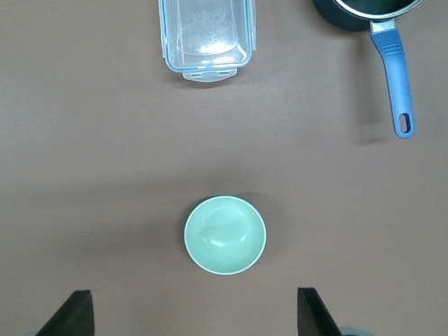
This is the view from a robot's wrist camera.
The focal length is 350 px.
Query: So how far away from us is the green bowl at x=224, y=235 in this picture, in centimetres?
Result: 61.6
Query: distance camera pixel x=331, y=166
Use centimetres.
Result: 60.6
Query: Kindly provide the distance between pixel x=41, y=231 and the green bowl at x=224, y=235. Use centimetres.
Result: 33.6
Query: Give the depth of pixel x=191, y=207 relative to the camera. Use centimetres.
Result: 62.0
